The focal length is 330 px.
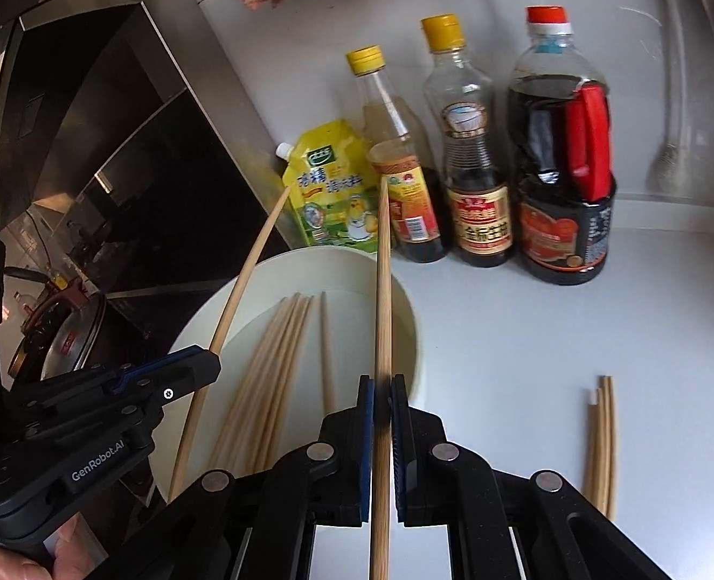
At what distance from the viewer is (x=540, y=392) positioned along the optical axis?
0.234m

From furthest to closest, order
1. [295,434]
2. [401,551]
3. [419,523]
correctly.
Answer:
[295,434] → [401,551] → [419,523]

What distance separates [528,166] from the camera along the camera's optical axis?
0.241m

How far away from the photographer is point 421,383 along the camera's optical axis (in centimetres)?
20.0

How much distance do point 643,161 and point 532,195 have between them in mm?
178

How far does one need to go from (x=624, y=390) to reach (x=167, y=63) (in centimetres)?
54.0

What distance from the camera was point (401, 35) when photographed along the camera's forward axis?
0.844ft

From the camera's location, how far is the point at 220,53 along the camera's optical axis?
11.82 inches

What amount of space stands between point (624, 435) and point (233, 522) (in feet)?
0.887

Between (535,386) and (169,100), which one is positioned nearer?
(535,386)

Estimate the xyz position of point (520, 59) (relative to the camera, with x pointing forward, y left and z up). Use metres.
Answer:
(0.195, -0.126, 0.189)

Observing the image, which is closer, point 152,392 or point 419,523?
point 419,523

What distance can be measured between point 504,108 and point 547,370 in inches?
9.18

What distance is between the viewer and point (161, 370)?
0.139 metres

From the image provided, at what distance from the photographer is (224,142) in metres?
0.325

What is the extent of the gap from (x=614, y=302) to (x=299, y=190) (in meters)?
0.393

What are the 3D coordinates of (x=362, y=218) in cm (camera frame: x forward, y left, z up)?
(40.6, -0.7, 8.8)

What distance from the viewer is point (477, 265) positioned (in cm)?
34.9

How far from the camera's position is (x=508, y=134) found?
24.4 cm

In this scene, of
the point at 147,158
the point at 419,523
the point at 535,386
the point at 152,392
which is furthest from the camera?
the point at 147,158

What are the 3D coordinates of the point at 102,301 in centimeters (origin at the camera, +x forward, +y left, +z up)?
(34.5, 34.1, -0.8)

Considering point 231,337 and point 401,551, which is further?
point 231,337

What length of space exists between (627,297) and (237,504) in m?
0.354
